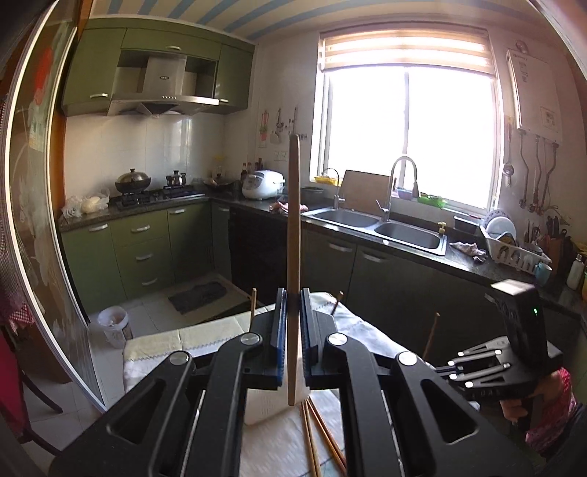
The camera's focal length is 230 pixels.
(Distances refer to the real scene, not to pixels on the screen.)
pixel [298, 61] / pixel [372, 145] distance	1.04 meters
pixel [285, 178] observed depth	1.90 meters
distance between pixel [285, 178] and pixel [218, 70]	1.23 meters
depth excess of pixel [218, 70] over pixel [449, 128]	0.44 meters
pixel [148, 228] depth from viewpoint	1.42 meters
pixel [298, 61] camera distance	1.55 meters
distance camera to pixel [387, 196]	1.26 meters
